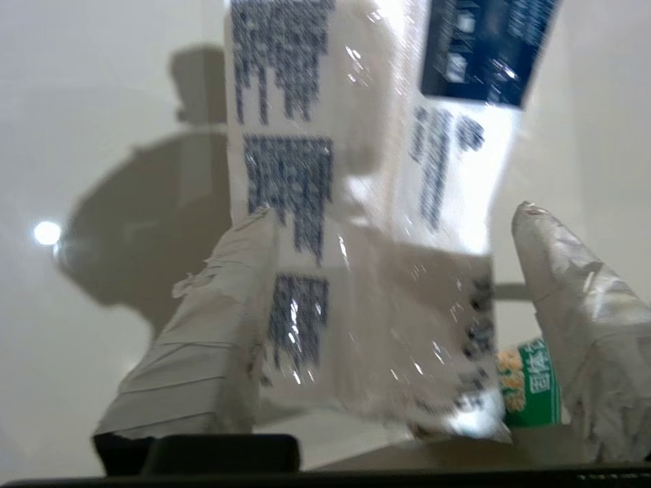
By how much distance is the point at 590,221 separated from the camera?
6.73 inches

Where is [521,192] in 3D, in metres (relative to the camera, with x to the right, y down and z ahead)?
(0.078, -0.020, 0.168)

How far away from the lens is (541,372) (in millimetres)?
397

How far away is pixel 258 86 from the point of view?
0.123 m

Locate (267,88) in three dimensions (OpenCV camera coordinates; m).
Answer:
(-0.016, -0.043, 0.123)

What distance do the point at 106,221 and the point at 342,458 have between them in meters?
0.413

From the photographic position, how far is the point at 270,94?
123 millimetres

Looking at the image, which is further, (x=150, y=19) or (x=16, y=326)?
(x=16, y=326)

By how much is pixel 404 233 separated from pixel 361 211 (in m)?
0.013

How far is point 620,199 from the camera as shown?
0.549 feet

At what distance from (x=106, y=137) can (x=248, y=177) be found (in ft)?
0.228

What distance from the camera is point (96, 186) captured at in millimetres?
169

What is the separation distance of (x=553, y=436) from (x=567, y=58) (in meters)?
0.402

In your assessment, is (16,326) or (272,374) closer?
(272,374)

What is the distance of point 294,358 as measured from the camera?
0.137 meters

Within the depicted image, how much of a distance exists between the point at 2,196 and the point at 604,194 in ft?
0.763

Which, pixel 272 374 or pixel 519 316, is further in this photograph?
pixel 519 316

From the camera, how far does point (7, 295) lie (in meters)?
0.187

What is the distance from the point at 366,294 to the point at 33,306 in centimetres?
14.9

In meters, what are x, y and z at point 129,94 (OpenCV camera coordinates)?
(-0.068, -0.052, 0.157)

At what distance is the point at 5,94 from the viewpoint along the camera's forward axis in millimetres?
158
